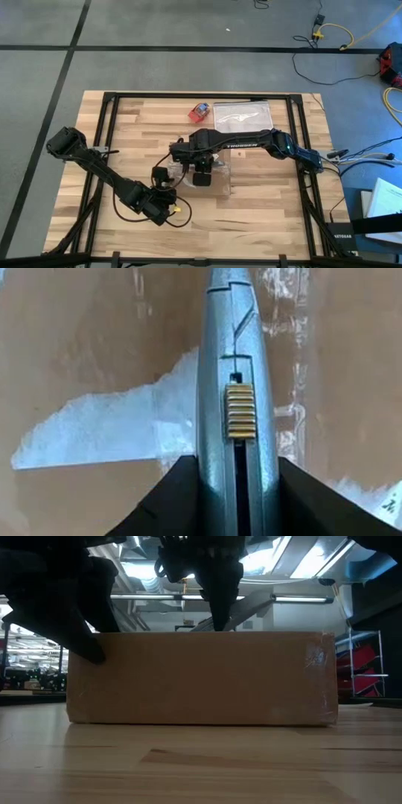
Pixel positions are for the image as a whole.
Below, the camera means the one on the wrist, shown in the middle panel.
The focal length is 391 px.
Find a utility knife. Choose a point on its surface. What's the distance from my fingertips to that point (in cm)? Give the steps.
Where the fingertips would meet: at (235, 476), depth ~ 10.9 cm
Utility knife: at (237, 398), depth ~ 8.9 cm
Forward = object depth - fingertip depth = 8.9 - 10.9 = -2.0 cm
Right of the fingertips ~ -0.2 cm
Down from the fingertips ~ -2.1 cm
Straight-line distance = sqrt(forward**2 + right**2 + down**2) = sqrt((-2.0)**2 + (-0.2)**2 + (-2.1)**2) = 2.9 cm
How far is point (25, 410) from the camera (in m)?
0.130
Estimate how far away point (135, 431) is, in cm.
13.3
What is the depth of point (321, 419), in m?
0.131
